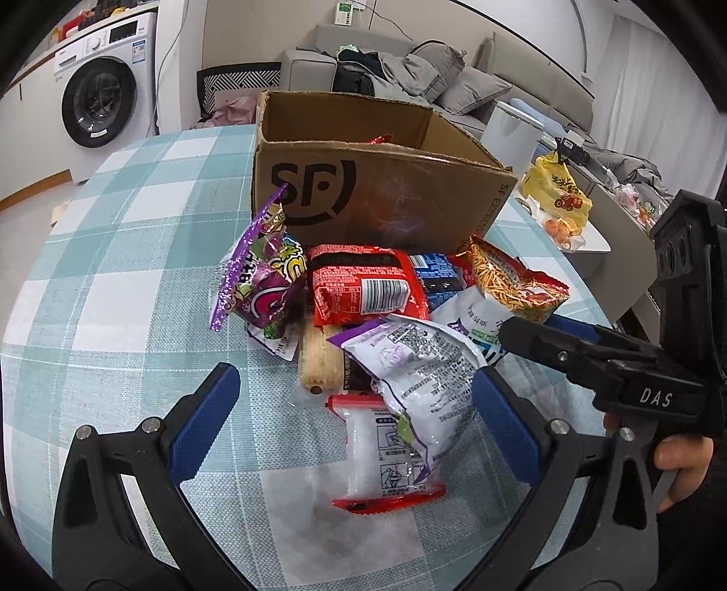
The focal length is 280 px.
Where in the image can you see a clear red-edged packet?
[386,459]

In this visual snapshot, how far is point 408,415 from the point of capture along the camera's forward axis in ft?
0.464

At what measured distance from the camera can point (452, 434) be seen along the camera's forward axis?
0.421ft

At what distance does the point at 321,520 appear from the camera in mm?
134

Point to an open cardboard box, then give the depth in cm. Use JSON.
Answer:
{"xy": [382, 196], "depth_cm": 22.7}

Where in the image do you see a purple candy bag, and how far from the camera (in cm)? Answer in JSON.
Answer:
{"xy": [264, 277], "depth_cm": 17.0}

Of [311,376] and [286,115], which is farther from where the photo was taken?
[286,115]

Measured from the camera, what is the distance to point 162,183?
333 mm

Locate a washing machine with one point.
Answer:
(100, 100)

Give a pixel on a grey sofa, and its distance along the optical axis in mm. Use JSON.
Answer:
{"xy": [309, 72], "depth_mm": 1066}

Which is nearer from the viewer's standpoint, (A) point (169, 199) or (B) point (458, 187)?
(B) point (458, 187)

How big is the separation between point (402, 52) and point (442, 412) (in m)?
2.314

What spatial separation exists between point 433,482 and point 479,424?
0.075 metres

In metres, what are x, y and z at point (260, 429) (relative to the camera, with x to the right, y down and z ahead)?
(-0.067, 0.100, 0.169)

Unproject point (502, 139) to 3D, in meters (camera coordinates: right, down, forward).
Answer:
(0.438, -0.434, 0.669)

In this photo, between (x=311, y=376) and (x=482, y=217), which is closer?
(x=311, y=376)

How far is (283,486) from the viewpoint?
0.478 ft

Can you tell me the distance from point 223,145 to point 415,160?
408mm

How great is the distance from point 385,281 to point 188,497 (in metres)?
0.215

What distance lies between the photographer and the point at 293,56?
1.113m

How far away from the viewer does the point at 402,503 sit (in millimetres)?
137

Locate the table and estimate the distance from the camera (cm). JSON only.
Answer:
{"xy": [127, 255], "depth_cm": 23.8}

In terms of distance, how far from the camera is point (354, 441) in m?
0.151
